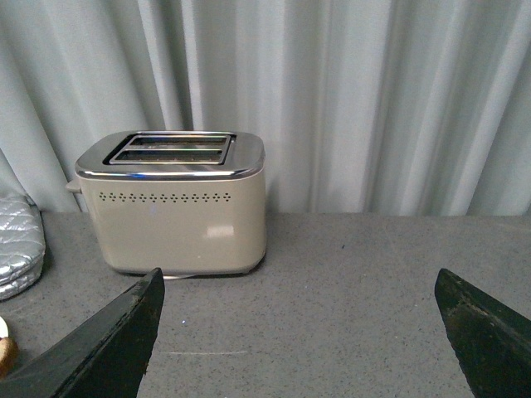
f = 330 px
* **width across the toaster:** 23.7cm
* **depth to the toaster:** 41.6cm
